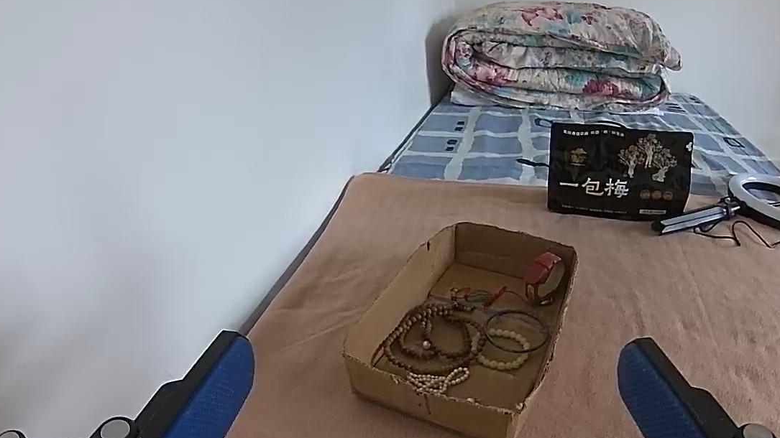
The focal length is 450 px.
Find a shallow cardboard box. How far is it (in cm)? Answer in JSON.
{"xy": [430, 399], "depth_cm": 33.7}
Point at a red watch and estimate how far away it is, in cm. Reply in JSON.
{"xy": [543, 271], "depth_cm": 48.0}
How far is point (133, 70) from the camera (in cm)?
30.7
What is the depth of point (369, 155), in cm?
89.4
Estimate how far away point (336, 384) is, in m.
0.42
